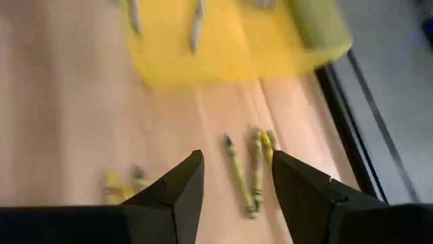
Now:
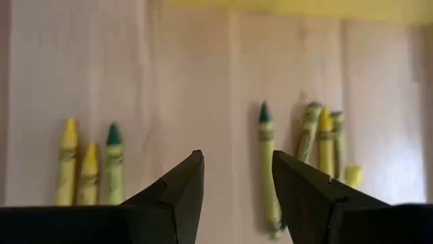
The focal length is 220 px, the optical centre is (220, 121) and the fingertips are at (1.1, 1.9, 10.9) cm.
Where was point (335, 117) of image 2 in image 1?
[270, 134]
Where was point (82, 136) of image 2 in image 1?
[120, 179]
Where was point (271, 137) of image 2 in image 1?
[235, 153]
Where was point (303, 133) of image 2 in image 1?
[254, 148]
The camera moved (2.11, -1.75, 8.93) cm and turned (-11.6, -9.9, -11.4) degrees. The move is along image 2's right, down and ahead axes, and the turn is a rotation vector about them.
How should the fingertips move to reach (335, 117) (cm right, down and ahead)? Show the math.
Match in image 1: (270, 134)
Lens distortion: small
Without the rotation = (270, 134) rotated by (11.6, 9.9, 11.4) degrees = (313, 103)
Parallax in x = 313 − 335 = -22 px
Pixels from centre = 313 − 220 = 93 px
Depth = (focal length × move right − pixels from centre × move ahead) ÷ parallax = (220 × 2.11 − 93 × 8.93) ÷ (-22) = (464.2 − 830.49) ÷ (-22) = -366.29 ÷ (-22) = 16.6 cm
Right of the camera = (x − centre x) × depth ÷ focal length = (335 − 220) × 16.6 ÷ 220 = 8.7 cm
Down from the camera = (y − centre y) × depth ÷ focal length = (117 − 121) × 16.6 ÷ 220 = -0.3 cm
Offset = (right, down, depth) − fingertips = (8.7, -0.3, 16.6) − (1.1, 1.9, 10.9) = (7.6, -2.2, 5.7) cm
If I closed now, would that point be between the fingertips? no
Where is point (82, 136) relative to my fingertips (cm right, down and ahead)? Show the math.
Match in image 1: (120, 179)
Lens distortion: small
Without the rotation = (120, 179) rotated by (11.6, 9.9, 11.4) degrees = (160, 116)
Parallax in x = 160 − 82 = 78 px
Pixels from centre = 160 − 220 = -60 px
Depth = (focal length × move right − pixels from centre × move ahead) ÷ parallax = (220 × 2.11 − (-60) × 8.93) ÷ 78 = (464.2 − (-535.8)) ÷ 78 = 1000 ÷ 78 = 12.8 cm
Right of the camera = (x − centre x) × depth ÷ focal length = (82 − 220) × 12.8 ÷ 220 = -8.0 cm
Down from the camera = (y − centre y) × depth ÷ focal length = (136 − 121) × 12.8 ÷ 220 = 0.9 cm
Offset = (right, down, depth) − fingertips = (-8.0, 0.9, 12.8) − (1.1, 1.9, 10.9) = (-9.1, -1.0, 1.9) cm
If I closed now, would that point be between the fingertips? no
